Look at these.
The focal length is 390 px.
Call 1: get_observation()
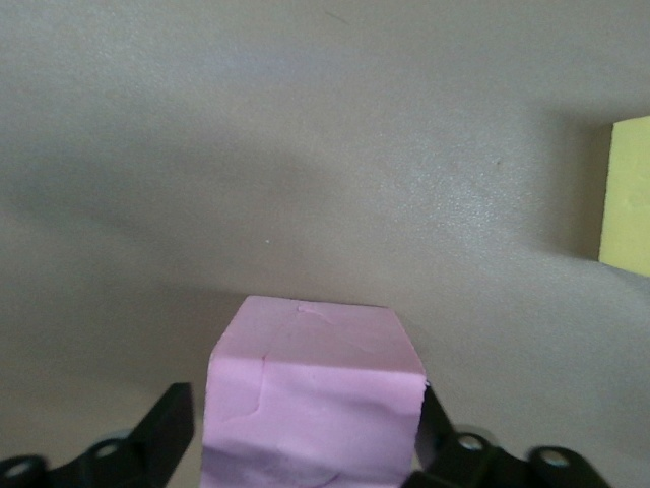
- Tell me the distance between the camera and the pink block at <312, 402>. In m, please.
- About 0.107 meters.
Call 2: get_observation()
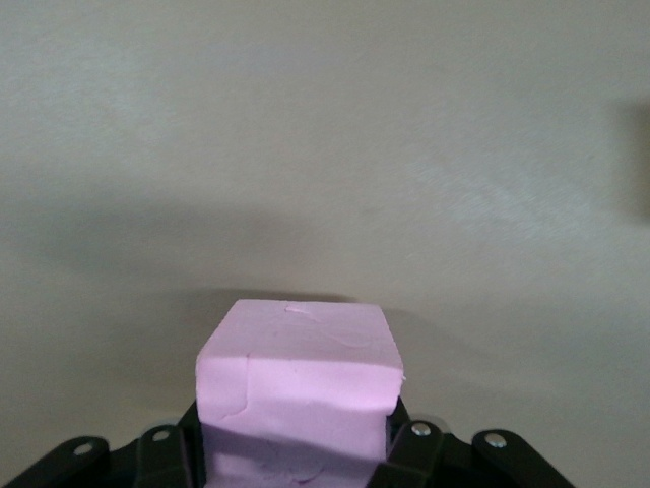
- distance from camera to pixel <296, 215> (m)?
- About 0.197 meters.
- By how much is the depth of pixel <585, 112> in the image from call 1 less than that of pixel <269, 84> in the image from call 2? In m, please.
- 0.031 meters.
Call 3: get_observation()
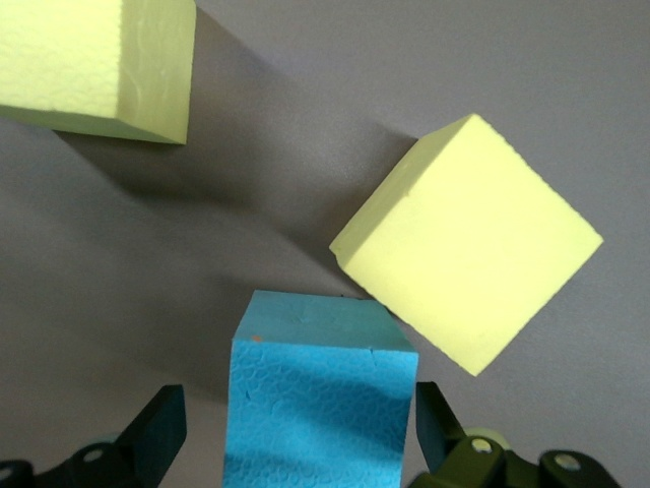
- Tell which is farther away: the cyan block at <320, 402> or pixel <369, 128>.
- Pixel <369, 128>.
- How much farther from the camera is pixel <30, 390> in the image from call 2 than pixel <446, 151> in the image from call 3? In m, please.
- 0.090 meters.
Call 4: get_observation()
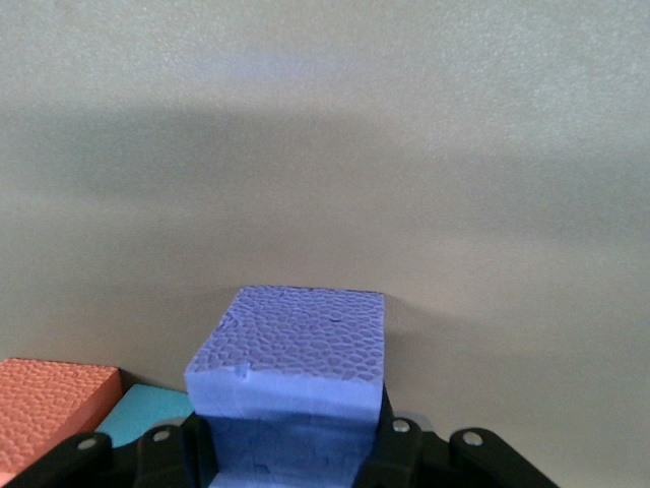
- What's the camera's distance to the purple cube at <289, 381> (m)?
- About 0.105 meters.
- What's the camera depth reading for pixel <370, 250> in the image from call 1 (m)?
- About 0.167 meters.
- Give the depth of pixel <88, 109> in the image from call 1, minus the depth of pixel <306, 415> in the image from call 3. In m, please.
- 0.035 meters.
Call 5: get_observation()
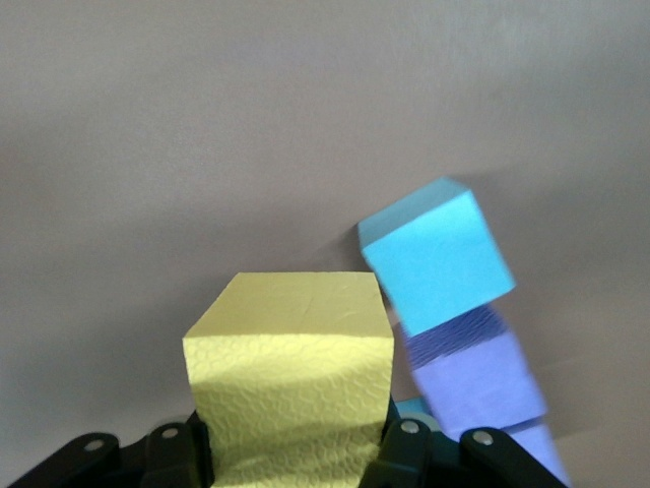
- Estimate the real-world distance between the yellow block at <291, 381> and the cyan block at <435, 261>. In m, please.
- About 0.114 meters.
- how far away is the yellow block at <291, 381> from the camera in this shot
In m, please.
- About 0.113 meters.
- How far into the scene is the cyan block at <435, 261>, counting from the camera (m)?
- About 0.201 meters.
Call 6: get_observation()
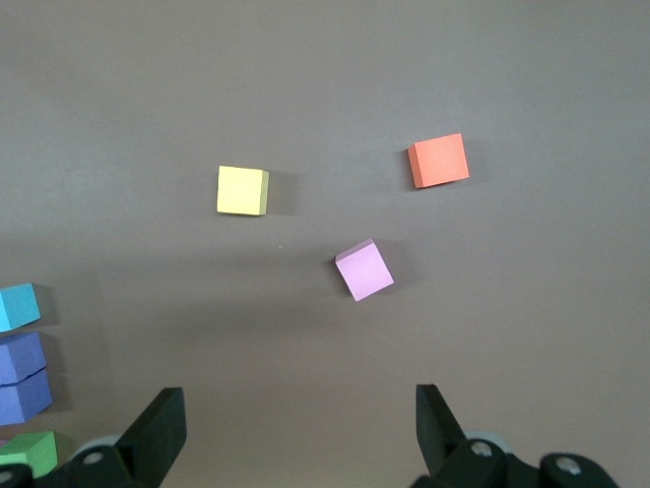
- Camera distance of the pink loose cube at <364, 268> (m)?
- About 0.537 meters.
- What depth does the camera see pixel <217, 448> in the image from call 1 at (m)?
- About 0.108 meters.
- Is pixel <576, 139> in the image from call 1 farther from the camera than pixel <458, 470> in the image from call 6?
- Yes.
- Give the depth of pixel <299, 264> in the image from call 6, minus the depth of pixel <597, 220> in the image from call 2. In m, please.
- 0.404 meters.
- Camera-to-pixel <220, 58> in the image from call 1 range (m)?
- About 0.154 meters.
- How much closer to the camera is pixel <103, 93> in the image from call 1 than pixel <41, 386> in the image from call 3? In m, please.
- 0.024 meters.
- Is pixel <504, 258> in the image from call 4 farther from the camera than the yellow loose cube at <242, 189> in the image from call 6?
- No.
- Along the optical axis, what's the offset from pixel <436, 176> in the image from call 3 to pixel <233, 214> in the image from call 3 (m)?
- About 0.058 meters.
